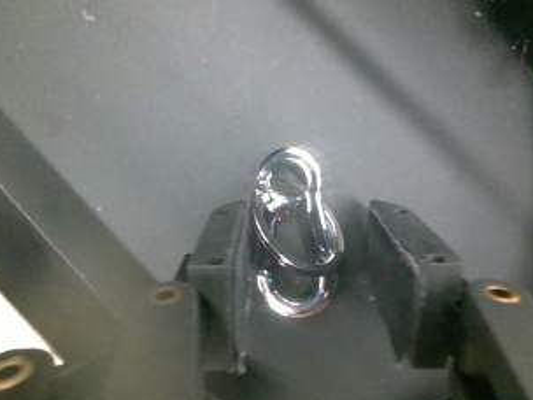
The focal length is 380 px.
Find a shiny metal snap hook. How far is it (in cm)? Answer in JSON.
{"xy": [297, 276], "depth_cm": 11.4}
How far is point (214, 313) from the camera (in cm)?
7.0
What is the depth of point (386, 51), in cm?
11.5
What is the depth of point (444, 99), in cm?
11.5
